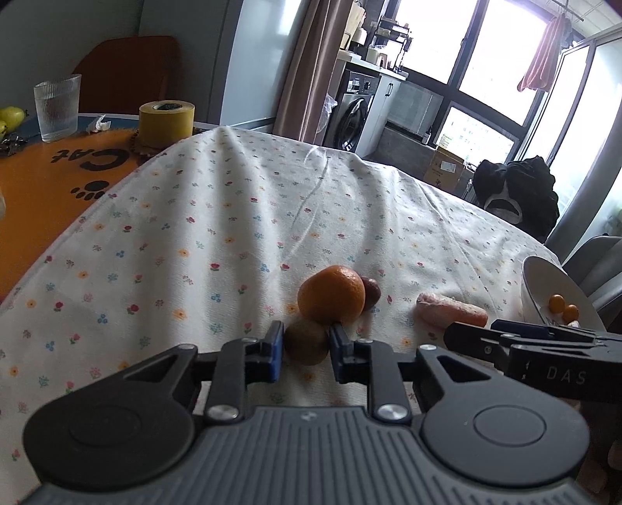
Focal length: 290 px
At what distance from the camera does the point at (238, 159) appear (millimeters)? 324 millimeters
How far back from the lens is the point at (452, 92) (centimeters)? 212.1 centimeters
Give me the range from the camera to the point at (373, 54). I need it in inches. 60.2 inches
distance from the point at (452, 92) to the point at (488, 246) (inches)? 101.4 inches
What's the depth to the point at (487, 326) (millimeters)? 232 millimeters
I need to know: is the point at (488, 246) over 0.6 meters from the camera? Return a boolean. false
